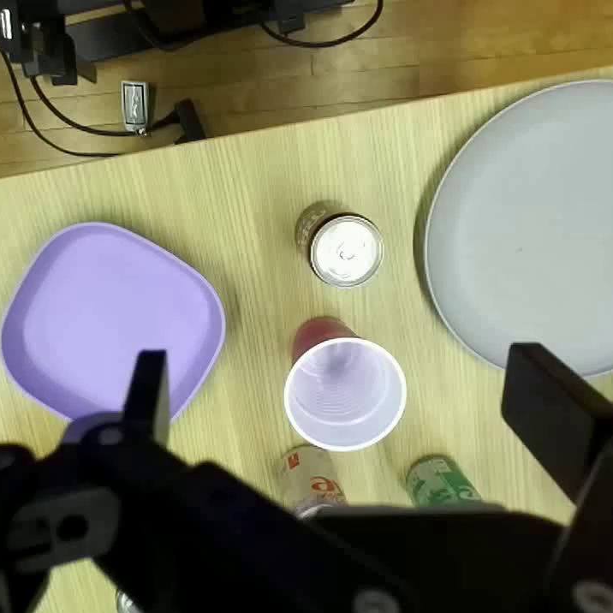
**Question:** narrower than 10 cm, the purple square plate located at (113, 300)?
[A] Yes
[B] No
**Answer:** B

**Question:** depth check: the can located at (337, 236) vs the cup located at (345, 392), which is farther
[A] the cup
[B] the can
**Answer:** A

